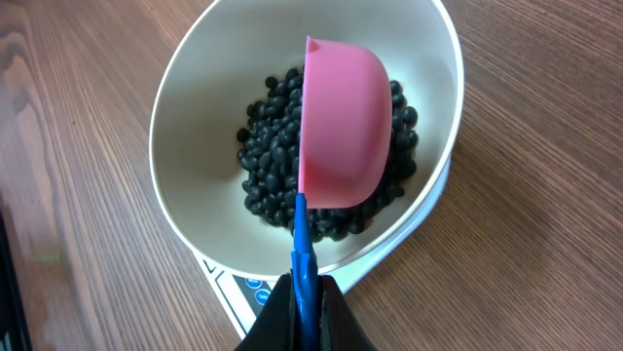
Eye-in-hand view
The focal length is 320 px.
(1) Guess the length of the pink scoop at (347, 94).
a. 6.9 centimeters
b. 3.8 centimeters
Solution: a
